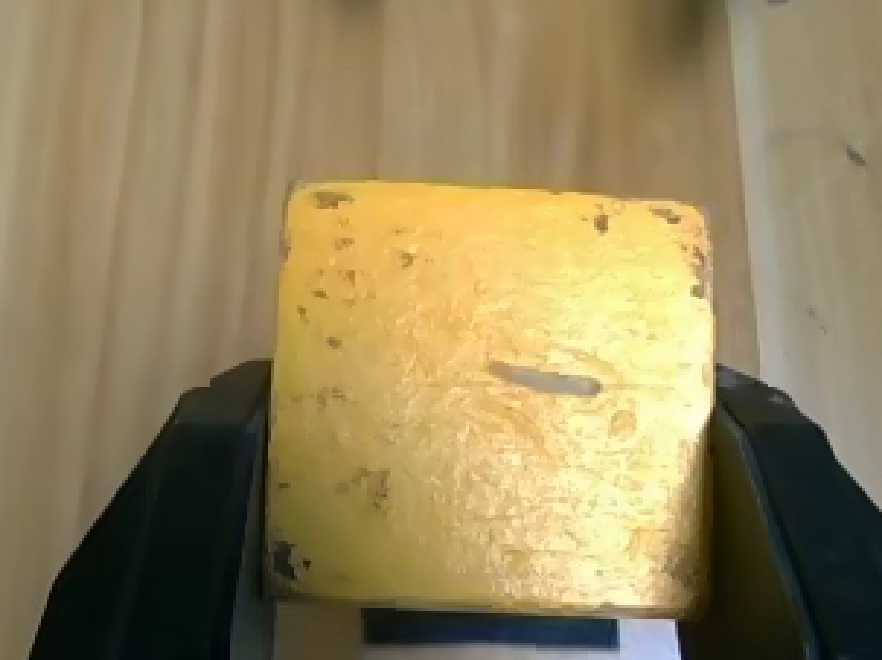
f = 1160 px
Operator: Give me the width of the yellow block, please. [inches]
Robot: approximately 1.5 inches
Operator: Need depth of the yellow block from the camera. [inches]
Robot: approximately 4.1 inches
